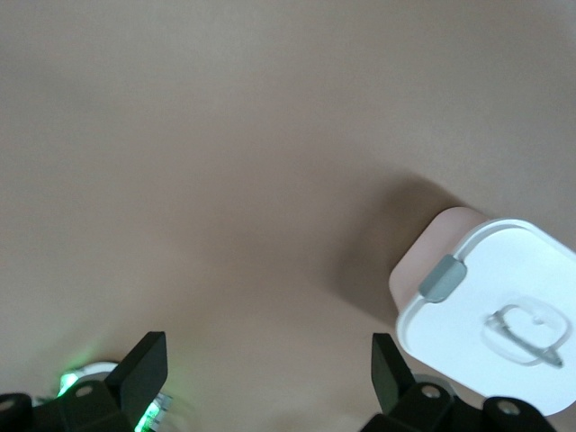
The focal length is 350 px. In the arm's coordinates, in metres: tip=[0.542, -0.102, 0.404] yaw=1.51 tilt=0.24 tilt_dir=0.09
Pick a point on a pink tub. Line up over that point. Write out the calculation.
Pink tub: at (431, 247)
Where the gripper would land: (274, 177)
Offset right in the picture ≈ 0.229 m
Offset up in the picture ≈ -0.093 m
Picture right, in the arm's axes = (cos(yaw), sin(yaw)) = (cos(1.51), sin(1.51)) = (0.061, 0.998)
Picture up, in the arm's axes = (-sin(yaw), cos(yaw)) = (-0.998, 0.061)
Move = offset right × picture right + offset up × picture up = 0.229 × (0.061, 0.998) + (-0.093) × (-0.998, 0.061) = (0.107, 0.223) m
New position = tip + move = (0.542, -0.102) + (0.107, 0.223) = (0.649, 0.121) m
Distance to move = √(0.107² + 0.223²) = 0.247 m
Lined up to begin with (within 0.02 m)? 0.247 ≥ 0.02, so no
